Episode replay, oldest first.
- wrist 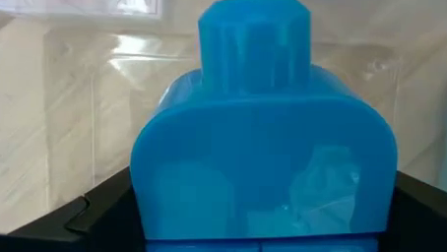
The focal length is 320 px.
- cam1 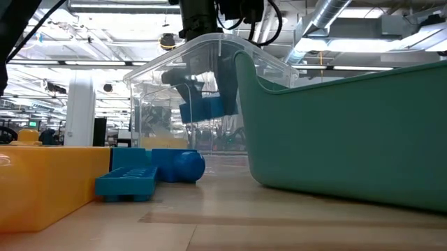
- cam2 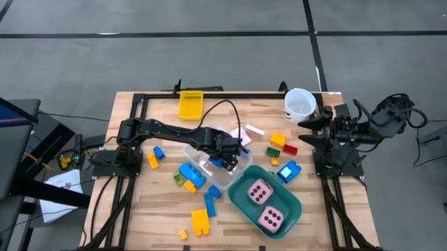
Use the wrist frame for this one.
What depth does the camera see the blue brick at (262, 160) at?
About 2.9 in.
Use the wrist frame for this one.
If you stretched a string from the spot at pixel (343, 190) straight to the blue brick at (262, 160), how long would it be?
About 0.8 in.
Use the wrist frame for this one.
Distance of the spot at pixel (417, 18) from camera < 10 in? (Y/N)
Y.
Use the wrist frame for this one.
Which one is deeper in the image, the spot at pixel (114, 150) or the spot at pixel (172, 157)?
The spot at pixel (114, 150).
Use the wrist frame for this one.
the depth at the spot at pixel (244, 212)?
About 3.1 in.
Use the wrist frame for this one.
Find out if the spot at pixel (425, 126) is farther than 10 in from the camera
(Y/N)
N.
